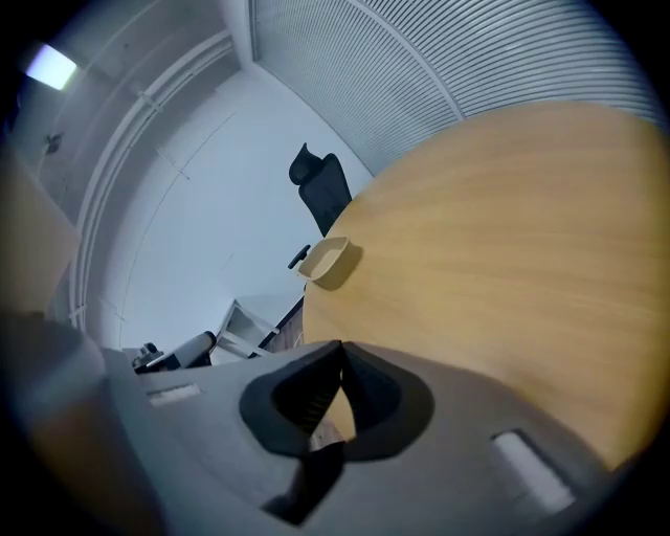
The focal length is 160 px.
which is nearer, the container at 325,260 or point 229,356
(A) the container at 325,260
(B) point 229,356
Answer:
A
Does point 265,292 lie beyond 2.9 m of the camera?
(A) Yes
(B) No
Answer:
B
Need depth of point 280,254 from the camera.
(A) 1.90 m
(B) 3.58 m
Answer:
A
Checking: how far is point 207,199 from my camera right now?
(A) 0.56 m
(B) 1.47 m
(C) 0.91 m
(D) 2.38 m
Answer:
B
Tell me how far into the scene point 200,216 sits, measured from the camera.
(A) 1.50 m
(B) 3.16 m
Answer:
A
Next, the distance between point 207,199 and point 229,356.
(A) 1.07 m
(B) 2.21 m
Answer:
B
